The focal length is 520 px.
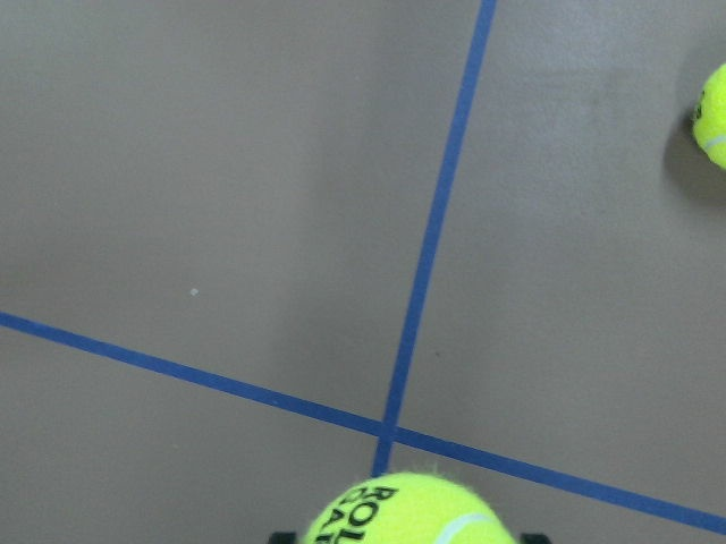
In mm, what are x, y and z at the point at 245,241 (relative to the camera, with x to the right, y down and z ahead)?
(-84, -20, 375)

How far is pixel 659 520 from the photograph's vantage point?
317 millimetres

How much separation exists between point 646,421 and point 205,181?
1.104ft

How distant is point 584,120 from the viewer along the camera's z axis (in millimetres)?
344

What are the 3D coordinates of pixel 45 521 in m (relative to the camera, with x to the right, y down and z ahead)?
(-0.233, 0.185, 0.383)

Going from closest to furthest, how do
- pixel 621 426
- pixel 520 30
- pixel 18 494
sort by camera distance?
pixel 621 426, pixel 520 30, pixel 18 494

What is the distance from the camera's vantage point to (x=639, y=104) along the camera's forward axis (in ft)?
1.113

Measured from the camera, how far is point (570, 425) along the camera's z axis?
0.330 meters

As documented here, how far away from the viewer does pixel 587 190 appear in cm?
34.0

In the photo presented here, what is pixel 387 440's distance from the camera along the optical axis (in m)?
0.348

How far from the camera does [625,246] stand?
0.334 meters

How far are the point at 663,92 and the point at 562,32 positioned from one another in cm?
7.6

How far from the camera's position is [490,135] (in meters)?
0.353

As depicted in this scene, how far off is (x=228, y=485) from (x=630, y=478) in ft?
0.860

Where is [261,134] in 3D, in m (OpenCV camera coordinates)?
(-0.074, -0.099, 0.380)

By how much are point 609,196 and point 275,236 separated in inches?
8.89

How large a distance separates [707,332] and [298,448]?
0.891ft

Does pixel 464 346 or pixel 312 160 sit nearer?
pixel 464 346

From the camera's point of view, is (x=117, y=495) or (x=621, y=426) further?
(x=117, y=495)

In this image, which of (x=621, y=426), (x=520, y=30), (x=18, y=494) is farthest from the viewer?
(x=18, y=494)

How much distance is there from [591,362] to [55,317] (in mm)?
384

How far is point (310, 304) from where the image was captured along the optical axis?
0.364 metres

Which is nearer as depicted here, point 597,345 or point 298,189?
point 597,345
